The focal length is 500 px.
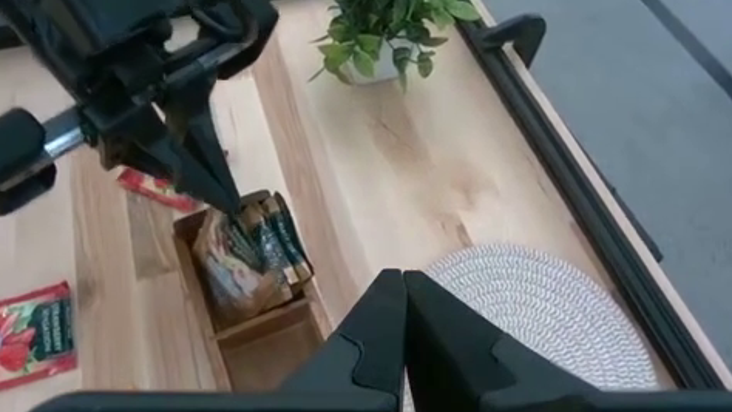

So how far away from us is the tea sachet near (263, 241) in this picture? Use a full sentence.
Seen from the camera, the tea sachet near (263, 241) lies at a depth of 0.326 meters.
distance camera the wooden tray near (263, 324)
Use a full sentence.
The wooden tray near (263, 324) is at a depth of 0.329 meters.
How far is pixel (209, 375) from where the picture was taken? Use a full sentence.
Judging by eye, pixel (209, 375) is 0.347 meters from the camera.
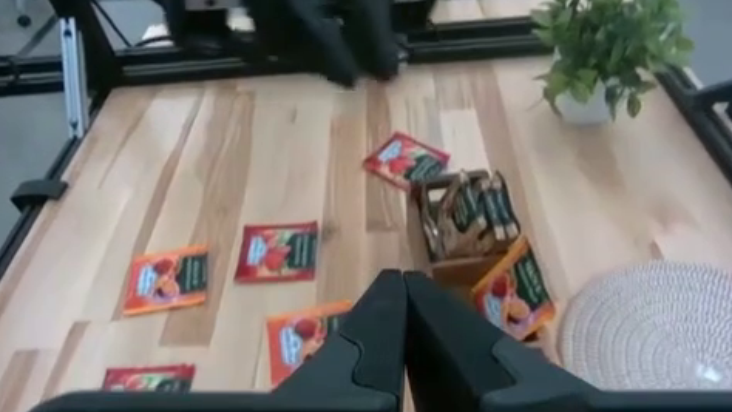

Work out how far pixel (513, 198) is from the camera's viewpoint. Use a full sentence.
The distance from the camera to pixel (513, 198) is 0.503 meters.
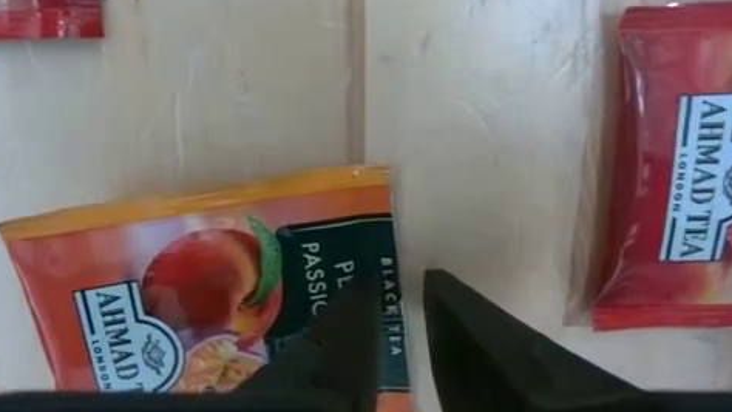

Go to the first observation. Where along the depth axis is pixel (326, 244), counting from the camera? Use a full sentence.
The depth at pixel (326, 244) is 0.404 meters.
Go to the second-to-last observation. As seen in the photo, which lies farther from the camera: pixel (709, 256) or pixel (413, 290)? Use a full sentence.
Of pixel (709, 256) and pixel (413, 290), the one sitting further away is pixel (709, 256).
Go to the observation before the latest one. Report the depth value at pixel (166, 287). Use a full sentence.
The range from the camera to pixel (166, 287) is 0.458 meters.
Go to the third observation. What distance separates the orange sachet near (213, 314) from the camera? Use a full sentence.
In camera coordinates, the orange sachet near (213, 314) has a depth of 0.104 meters.
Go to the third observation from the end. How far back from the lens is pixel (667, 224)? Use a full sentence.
The depth at pixel (667, 224) is 1.426 meters.
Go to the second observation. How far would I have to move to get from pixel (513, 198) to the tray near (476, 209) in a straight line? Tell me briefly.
Straight-line distance, pixel (513, 198) to the tray near (476, 209): 0.110 meters.
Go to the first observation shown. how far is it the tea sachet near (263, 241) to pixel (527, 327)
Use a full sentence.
From the tea sachet near (263, 241) to pixel (527, 327) it is 0.204 meters.
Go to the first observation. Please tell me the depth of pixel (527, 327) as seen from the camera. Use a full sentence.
Looking through the camera, pixel (527, 327) is about 0.374 meters away.
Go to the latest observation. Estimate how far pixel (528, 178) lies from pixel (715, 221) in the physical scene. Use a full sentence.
As the crow flies, pixel (715, 221) to pixel (528, 178) is 0.035 meters.
